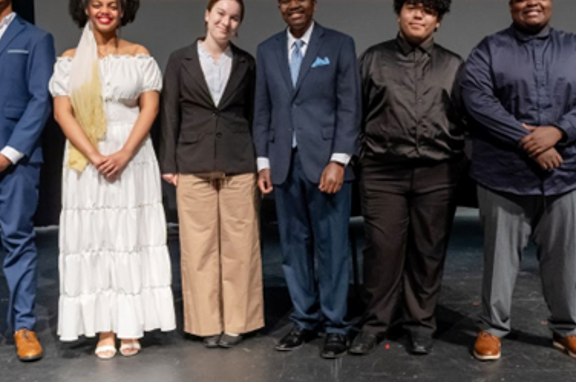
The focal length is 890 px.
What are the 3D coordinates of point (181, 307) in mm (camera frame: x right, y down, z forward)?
(-520, 568, 4391)

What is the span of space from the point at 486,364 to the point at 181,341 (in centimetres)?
125

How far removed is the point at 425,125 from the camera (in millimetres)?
3371

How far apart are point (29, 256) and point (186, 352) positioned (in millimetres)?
730

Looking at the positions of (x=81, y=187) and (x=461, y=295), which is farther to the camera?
(x=461, y=295)

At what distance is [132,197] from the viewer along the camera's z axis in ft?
11.5

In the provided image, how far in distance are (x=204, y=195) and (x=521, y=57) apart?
134 centimetres

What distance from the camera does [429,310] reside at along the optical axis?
3600 mm

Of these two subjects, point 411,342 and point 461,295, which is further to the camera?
point 461,295

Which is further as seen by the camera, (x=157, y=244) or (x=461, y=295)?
(x=461, y=295)

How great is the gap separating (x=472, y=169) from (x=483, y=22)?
2095 mm

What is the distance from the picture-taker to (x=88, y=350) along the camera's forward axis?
366 cm

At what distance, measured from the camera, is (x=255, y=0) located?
204 inches

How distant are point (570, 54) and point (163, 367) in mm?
1941

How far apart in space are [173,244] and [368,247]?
8.17ft

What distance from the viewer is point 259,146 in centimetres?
351

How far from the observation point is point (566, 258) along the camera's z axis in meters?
3.38

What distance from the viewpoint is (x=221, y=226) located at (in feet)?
11.9

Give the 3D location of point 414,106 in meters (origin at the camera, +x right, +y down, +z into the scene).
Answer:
(0.48, -0.32, 3.38)

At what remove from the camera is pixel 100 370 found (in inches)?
135

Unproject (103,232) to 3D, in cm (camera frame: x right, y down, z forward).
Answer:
(-72, 16, 350)
